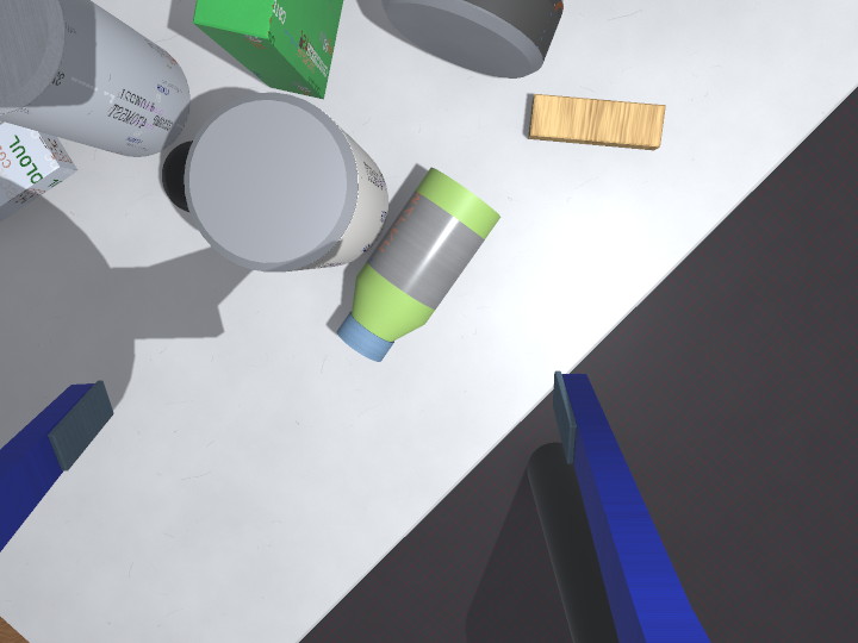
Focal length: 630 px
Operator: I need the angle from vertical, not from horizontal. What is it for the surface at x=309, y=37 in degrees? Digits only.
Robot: 0
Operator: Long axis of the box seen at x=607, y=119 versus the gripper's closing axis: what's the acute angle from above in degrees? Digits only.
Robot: 7
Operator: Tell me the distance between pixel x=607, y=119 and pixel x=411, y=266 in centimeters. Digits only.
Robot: 13.4
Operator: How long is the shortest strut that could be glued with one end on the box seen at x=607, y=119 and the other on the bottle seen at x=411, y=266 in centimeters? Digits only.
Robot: 4.6
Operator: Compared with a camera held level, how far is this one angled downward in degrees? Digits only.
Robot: 83
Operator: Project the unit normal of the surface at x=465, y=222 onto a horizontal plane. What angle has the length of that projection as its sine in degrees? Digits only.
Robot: 25
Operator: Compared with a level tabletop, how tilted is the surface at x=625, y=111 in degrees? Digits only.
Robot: 0
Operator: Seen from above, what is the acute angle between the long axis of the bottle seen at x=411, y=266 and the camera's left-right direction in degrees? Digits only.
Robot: 55
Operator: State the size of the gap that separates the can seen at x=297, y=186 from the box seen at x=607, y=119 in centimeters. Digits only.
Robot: 8.4
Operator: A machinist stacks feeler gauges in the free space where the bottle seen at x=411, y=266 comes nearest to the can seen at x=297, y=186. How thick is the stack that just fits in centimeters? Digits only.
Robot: 0.4
